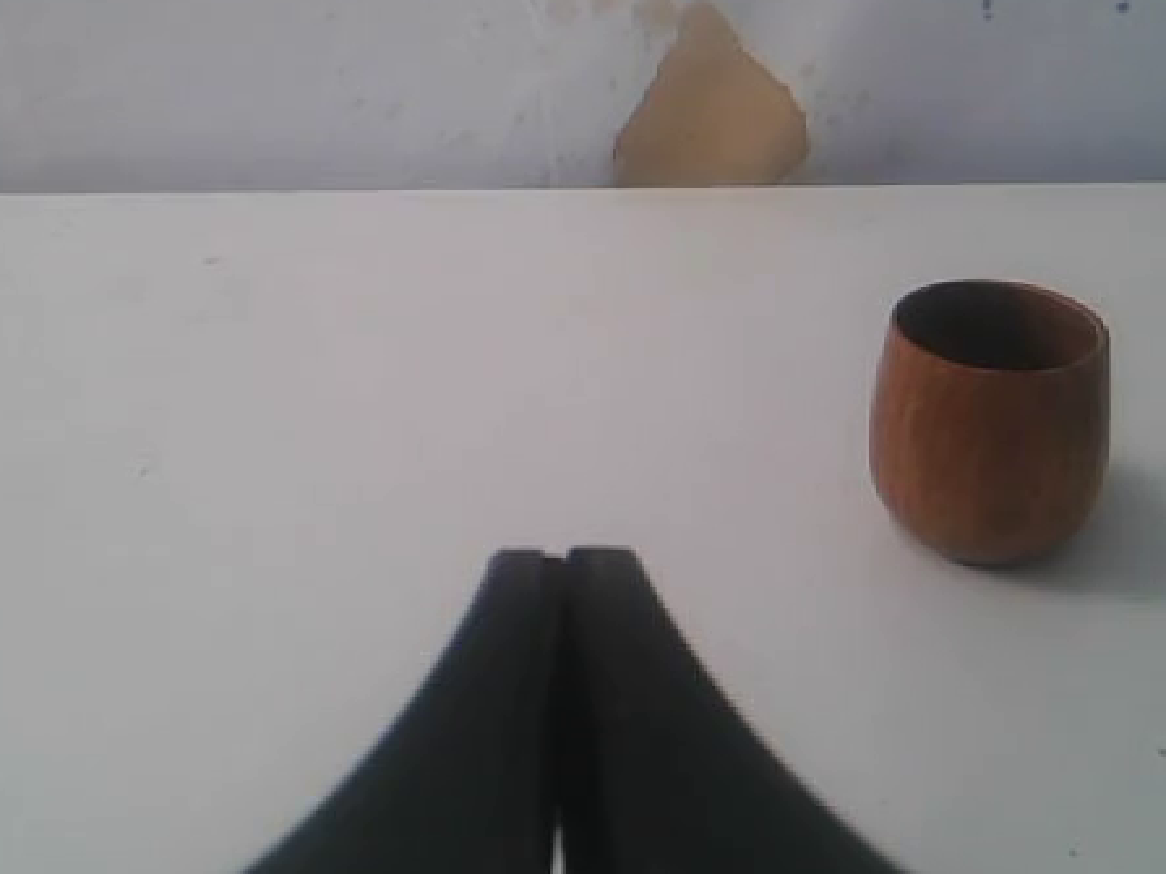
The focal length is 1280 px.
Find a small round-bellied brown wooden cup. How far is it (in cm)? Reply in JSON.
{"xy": [989, 416], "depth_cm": 38.0}
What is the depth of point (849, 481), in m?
0.457
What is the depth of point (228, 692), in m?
0.387
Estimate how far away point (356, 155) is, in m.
0.733
